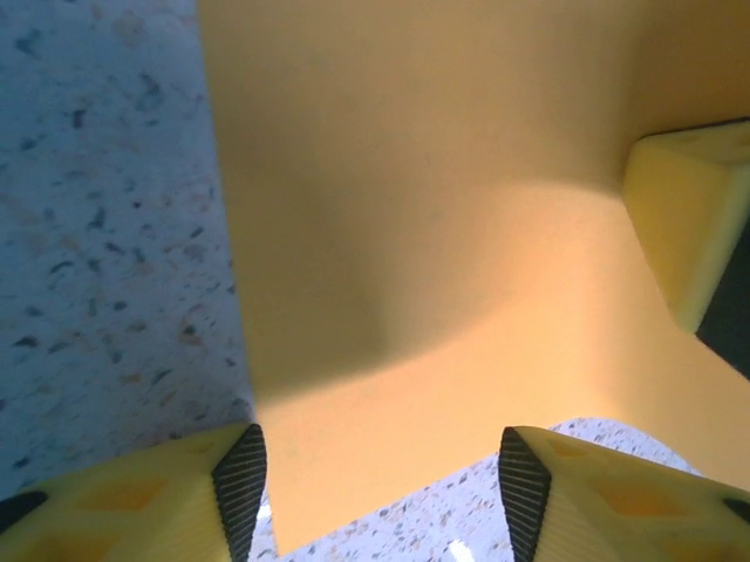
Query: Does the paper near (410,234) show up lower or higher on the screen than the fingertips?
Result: In the image, the paper near (410,234) appears higher than the fingertips.
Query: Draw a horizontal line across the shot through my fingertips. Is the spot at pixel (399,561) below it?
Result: Yes.
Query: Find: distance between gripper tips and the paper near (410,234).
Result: The paper near (410,234) is 4.5 centimetres away.
